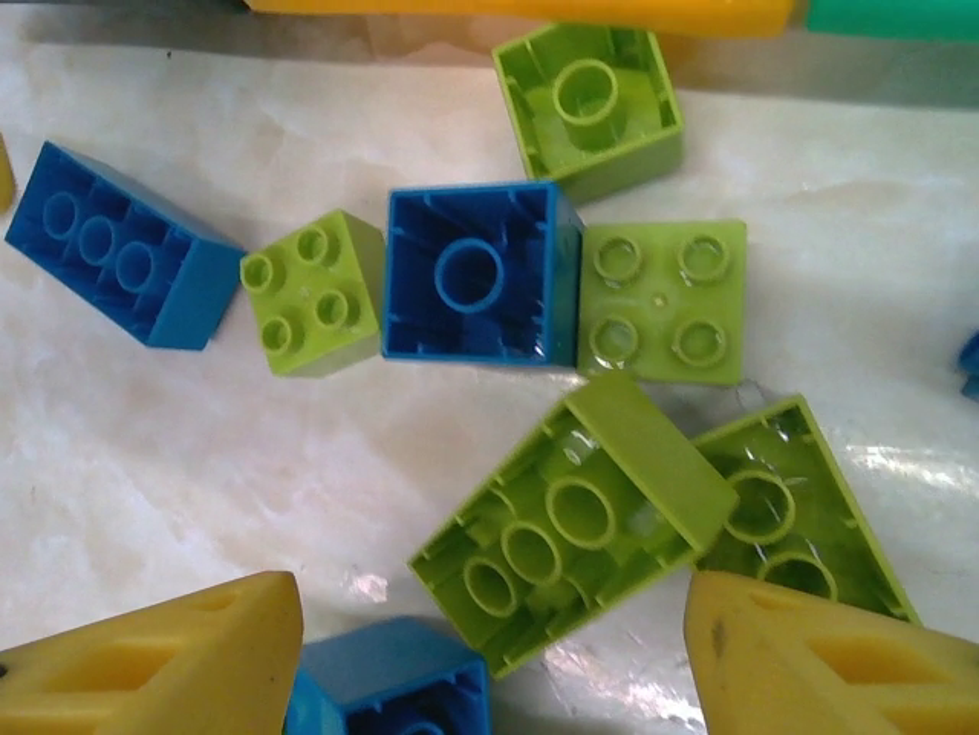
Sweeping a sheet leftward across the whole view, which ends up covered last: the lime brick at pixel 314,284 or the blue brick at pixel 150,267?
The blue brick
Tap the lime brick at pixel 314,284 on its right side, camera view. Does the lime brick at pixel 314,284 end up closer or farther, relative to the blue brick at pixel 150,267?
Closer
